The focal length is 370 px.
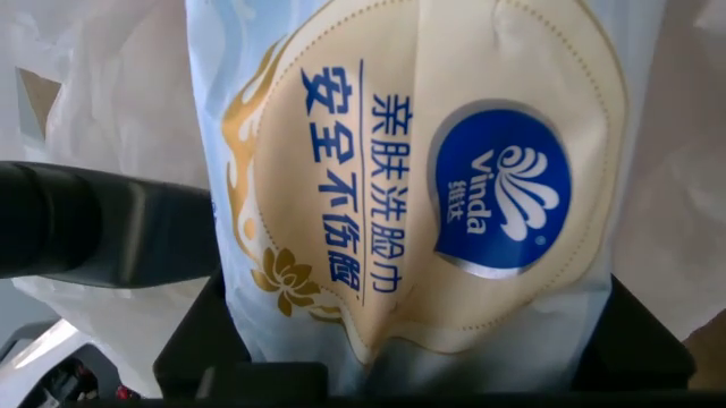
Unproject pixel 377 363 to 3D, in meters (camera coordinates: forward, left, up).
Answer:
(0.069, -0.003, -0.030)

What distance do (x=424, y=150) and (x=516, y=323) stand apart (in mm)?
35

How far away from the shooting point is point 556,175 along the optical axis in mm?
55

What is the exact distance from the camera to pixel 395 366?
69mm

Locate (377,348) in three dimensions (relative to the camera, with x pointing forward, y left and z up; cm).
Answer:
(6.6, -0.3, -2.6)

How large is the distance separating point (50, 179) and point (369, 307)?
0.112 metres

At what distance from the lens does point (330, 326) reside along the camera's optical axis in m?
0.067

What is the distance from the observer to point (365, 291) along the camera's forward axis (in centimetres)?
6.2

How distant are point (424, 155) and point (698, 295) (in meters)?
0.192

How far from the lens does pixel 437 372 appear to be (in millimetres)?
69

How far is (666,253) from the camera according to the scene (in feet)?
0.564

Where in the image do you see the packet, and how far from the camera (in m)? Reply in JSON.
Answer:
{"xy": [431, 194], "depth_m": 0.055}

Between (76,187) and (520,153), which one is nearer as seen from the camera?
(520,153)

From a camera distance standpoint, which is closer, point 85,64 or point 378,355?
point 378,355

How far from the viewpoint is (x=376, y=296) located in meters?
0.061

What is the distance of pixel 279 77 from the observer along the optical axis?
0.053 metres

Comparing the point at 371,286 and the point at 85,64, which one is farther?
the point at 85,64

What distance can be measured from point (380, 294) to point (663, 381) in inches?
2.12
